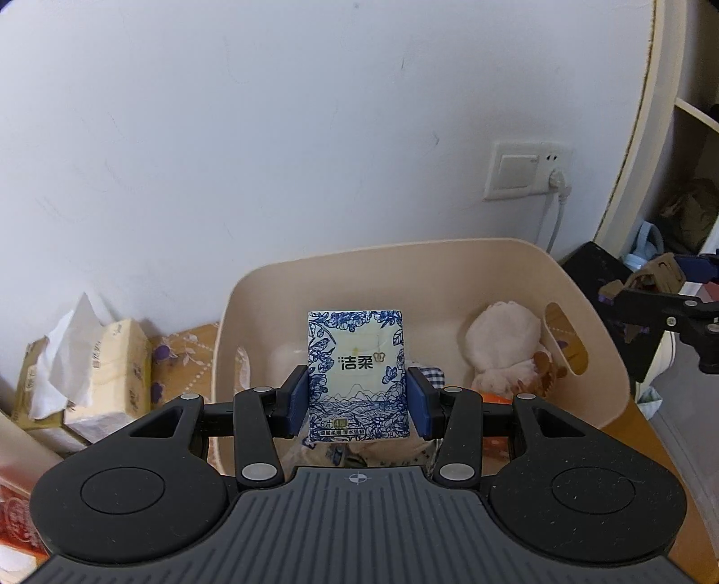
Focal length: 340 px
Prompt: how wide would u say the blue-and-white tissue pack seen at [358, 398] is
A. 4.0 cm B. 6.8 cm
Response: A.

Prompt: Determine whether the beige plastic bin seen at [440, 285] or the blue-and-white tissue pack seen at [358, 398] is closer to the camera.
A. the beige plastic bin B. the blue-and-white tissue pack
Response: B.

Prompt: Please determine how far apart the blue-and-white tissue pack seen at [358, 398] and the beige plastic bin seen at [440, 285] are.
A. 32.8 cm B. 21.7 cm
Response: B.

